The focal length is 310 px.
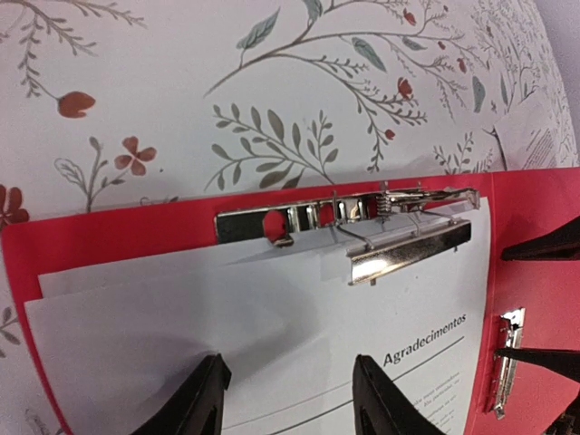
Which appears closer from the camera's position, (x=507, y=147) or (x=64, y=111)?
(x=64, y=111)

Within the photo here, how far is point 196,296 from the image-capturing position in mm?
90

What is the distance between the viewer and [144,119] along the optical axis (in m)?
0.086

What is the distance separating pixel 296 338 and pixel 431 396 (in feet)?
0.367

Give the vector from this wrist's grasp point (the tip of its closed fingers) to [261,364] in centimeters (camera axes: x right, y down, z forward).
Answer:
(-0.9, 0.1, 0.6)

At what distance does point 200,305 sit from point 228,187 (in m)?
0.039

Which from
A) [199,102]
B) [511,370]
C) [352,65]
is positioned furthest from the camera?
[511,370]

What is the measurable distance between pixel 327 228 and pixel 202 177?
0.047 metres

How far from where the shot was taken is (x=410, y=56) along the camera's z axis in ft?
0.473

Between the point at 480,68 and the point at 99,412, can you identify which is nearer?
the point at 99,412

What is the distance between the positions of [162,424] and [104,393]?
0.125 feet

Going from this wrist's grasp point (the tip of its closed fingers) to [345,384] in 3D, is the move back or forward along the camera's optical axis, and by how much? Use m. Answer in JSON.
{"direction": "forward", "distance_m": 0.023}

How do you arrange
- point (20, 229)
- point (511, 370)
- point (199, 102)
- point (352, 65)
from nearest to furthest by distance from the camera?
point (20, 229), point (199, 102), point (352, 65), point (511, 370)

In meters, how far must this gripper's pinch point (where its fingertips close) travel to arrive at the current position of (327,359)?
0.024

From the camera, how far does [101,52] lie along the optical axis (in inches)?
3.06

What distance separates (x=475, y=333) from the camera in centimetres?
16.6

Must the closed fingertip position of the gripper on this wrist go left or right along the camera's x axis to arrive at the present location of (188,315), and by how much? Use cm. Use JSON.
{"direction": "left", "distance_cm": 3.1}

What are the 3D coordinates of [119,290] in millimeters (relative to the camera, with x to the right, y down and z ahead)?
(-49, 23, 80)

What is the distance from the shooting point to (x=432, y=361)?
0.473 ft

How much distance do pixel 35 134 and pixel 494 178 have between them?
0.797ft

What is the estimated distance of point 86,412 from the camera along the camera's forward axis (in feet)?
0.237

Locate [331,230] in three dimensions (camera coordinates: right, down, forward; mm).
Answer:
(16, 6, 111)

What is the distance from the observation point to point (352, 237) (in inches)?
4.45

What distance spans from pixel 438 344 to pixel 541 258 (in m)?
0.105

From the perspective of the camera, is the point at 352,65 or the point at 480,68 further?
the point at 480,68

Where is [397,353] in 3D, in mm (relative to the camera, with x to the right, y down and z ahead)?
(52, 67, 130)

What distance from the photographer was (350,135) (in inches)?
4.84
